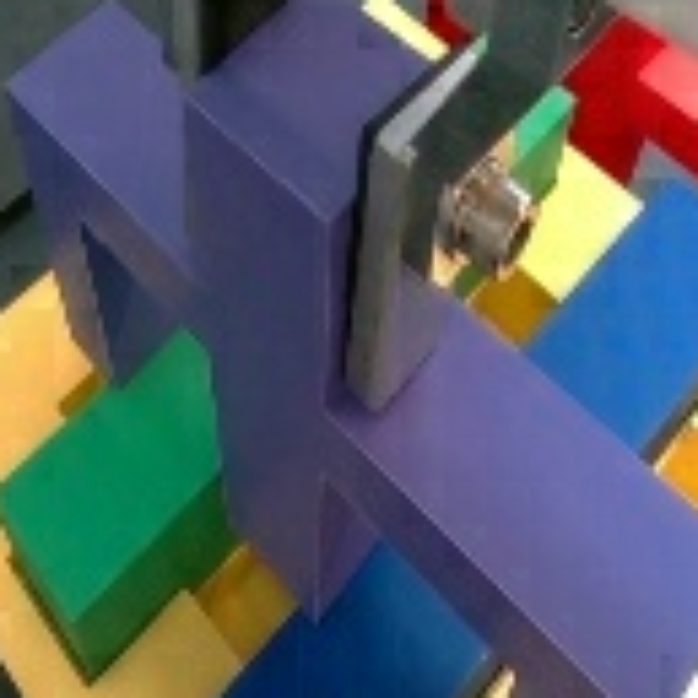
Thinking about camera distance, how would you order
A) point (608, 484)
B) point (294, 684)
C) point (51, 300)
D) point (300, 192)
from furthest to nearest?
point (51, 300), point (294, 684), point (608, 484), point (300, 192)

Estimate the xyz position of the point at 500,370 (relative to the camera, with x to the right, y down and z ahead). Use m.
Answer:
(0.026, 0.003, 0.152)

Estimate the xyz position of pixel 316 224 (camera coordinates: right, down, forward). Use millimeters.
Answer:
(-5, -13, 121)

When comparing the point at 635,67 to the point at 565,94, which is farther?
the point at 635,67

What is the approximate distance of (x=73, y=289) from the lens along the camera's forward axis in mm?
210

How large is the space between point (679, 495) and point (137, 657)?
14.0 cm

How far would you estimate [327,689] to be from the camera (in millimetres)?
189

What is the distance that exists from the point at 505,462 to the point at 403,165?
1.88 inches

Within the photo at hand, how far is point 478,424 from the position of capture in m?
0.15

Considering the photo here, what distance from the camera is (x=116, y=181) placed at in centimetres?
16.9

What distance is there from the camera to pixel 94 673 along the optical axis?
0.691ft

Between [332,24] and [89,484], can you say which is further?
[89,484]

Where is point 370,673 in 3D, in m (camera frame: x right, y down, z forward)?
(0.005, 0.056, 0.192)

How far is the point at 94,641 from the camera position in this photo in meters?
0.20

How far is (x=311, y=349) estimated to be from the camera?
0.454 feet

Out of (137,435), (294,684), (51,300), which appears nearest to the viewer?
(294,684)

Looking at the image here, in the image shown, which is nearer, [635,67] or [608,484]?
[608,484]

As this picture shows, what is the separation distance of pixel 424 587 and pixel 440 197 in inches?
3.97

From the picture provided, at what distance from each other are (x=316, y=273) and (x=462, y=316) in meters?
0.04

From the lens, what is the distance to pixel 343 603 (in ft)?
0.66

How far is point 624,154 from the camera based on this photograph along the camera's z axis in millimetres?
342

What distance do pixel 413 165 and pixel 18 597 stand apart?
16.4cm

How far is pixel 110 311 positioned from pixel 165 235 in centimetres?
5.1
